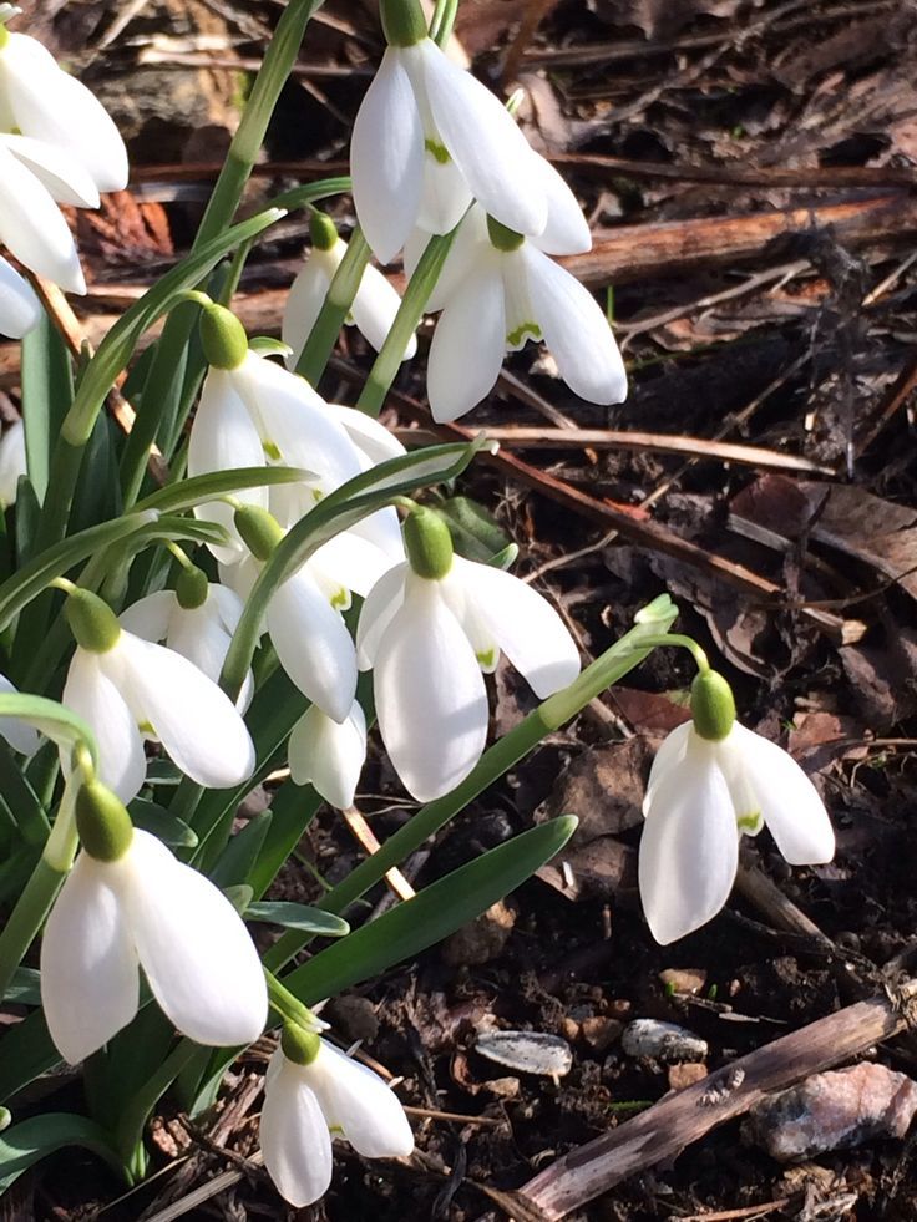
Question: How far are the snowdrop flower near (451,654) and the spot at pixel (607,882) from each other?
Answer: 114 mm

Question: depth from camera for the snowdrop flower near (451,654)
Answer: 220 mm

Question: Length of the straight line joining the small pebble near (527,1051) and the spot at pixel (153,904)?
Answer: 117 mm

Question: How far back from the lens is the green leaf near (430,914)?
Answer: 254 mm

